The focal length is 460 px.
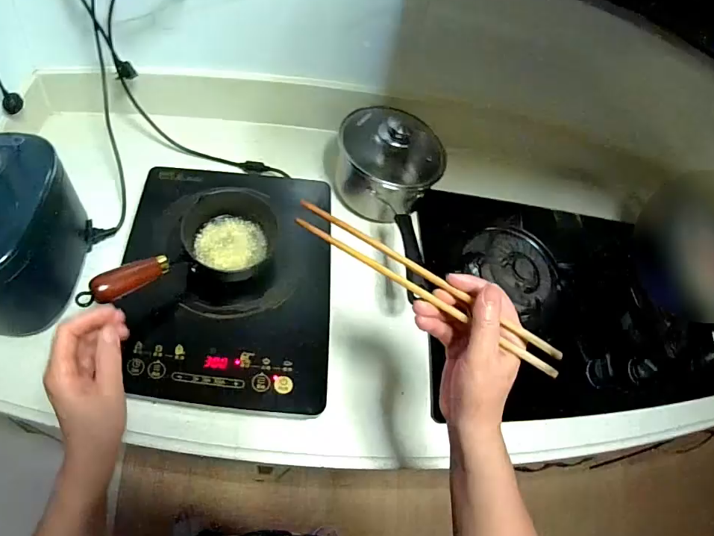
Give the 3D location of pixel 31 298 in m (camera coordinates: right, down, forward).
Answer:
(-0.374, 0.043, 0.437)

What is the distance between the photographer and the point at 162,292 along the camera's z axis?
0.524m

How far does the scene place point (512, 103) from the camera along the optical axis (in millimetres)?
766

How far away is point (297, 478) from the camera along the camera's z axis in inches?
46.19

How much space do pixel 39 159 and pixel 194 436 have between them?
15.40 inches

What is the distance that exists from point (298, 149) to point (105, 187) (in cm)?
32.6

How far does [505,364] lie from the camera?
36.1cm

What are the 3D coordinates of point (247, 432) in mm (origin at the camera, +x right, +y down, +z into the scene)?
(-124, 200, 519)

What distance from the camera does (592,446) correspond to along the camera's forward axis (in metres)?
0.572

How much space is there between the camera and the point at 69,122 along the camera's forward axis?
673mm

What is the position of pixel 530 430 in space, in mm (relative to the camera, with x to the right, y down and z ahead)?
(244, 217, 564)

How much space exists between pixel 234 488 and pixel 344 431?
0.760 m

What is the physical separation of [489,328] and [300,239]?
0.324 m

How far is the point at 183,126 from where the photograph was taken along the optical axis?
28.30 inches

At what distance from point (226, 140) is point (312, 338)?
380 millimetres

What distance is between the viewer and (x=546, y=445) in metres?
0.559

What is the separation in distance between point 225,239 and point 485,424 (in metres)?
0.393

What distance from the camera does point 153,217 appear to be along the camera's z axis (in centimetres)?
56.7
